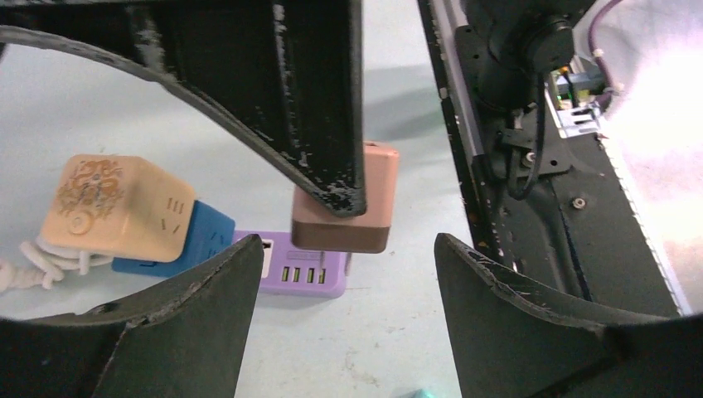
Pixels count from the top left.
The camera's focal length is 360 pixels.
<question>If someone who confuses left with right were asked to point at the object on the left here, which would they point at, the plug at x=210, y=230 or the small round button at x=81, y=219?</question>
<answer>the plug</answer>
<question>If the small round button at x=81, y=219 is struck on the side facing away from the purple power strip, which way does it get knocked from the camera's view, right or left?</question>
<answer>right</answer>
<question>If an object sitting exactly at the photo's centre swapped places with the plug, which way would the plug move, left or right?</question>
<answer>right</answer>
<question>To stretch a string straight from the camera to one object, which needs the longer string, the purple power strip or the small round button at x=81, y=219?</question>
<answer>the purple power strip</answer>
<question>If you set aside whichever of the small round button at x=81, y=219 and the purple power strip is farther from the camera, is the small round button at x=81, y=219 what remains?</question>
<answer>yes</answer>
